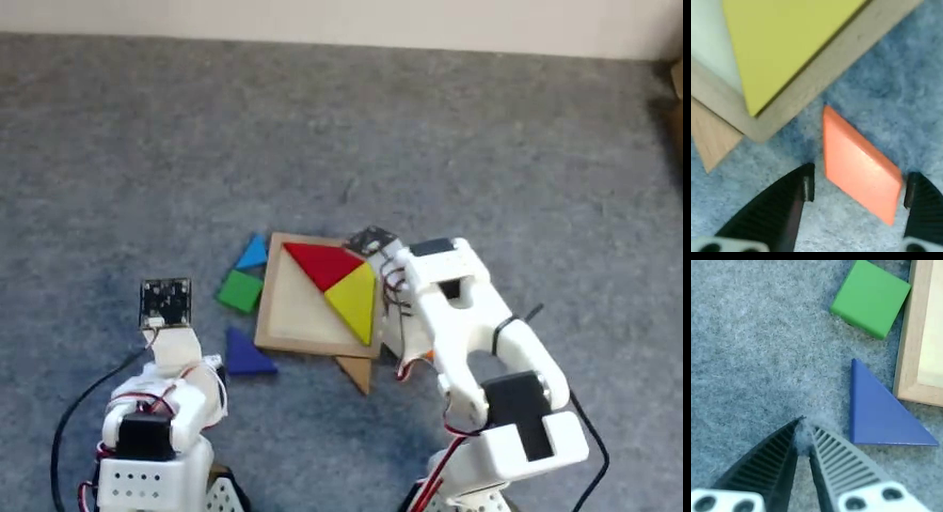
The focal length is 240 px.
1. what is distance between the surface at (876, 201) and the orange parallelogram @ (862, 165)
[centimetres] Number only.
2.4
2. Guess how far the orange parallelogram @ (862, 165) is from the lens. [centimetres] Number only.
10.2
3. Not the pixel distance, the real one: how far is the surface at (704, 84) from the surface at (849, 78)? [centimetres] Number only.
5.4
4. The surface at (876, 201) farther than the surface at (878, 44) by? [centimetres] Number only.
3.3
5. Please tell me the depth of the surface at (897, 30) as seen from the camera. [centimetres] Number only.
7.7
